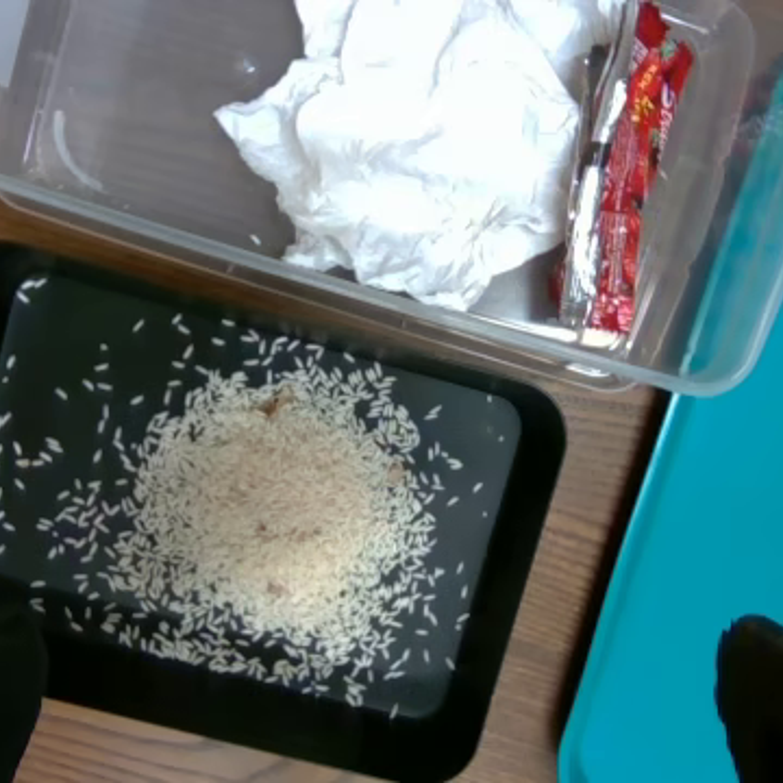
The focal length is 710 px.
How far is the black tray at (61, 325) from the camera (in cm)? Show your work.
Physical span ≈ 19.4 cm
Edge pixels: (157, 723), (268, 316)
Apparent span = √((268 - 157)² + (723 - 316)²) = 422 px
Distance from the camera = focal length · physical span / apparent span = 710 · 19.4 / 422 = 32.6 cm
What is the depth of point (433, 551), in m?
0.34
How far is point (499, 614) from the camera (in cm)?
33.0
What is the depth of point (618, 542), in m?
0.35
